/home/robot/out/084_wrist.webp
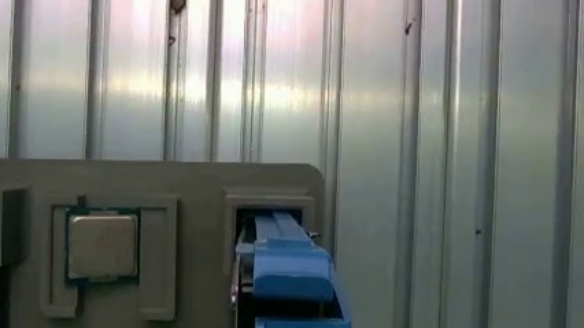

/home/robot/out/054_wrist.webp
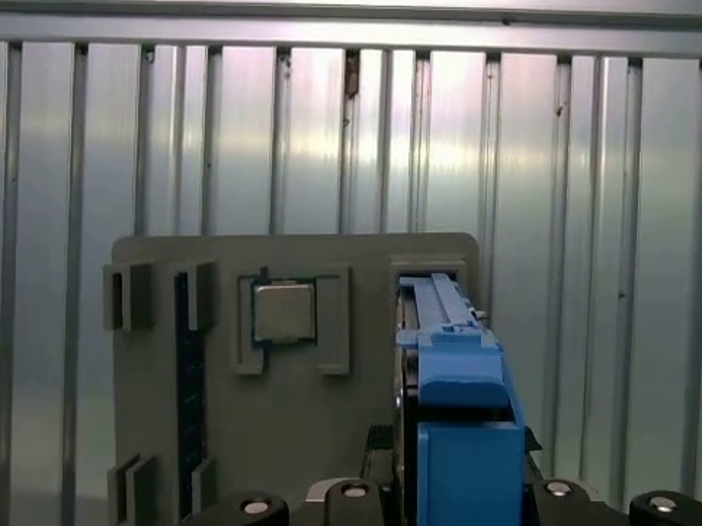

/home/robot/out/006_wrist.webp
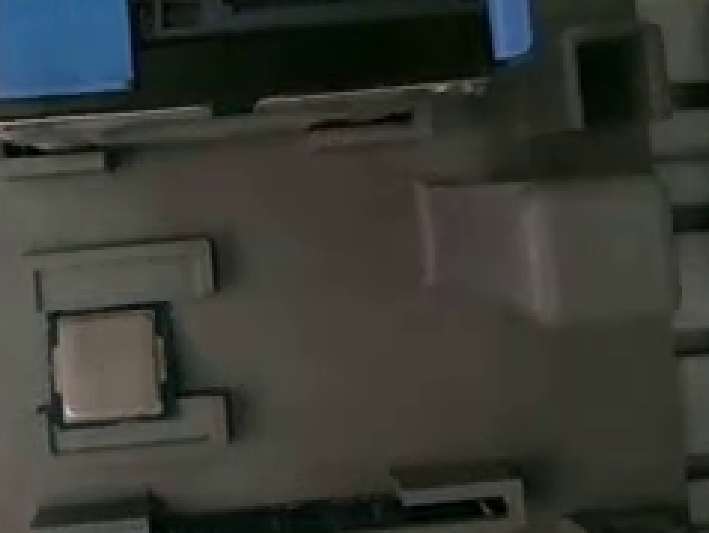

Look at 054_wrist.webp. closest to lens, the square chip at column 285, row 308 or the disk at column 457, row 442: The disk.
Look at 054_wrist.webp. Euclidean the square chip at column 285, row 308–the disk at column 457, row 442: 8 inches.
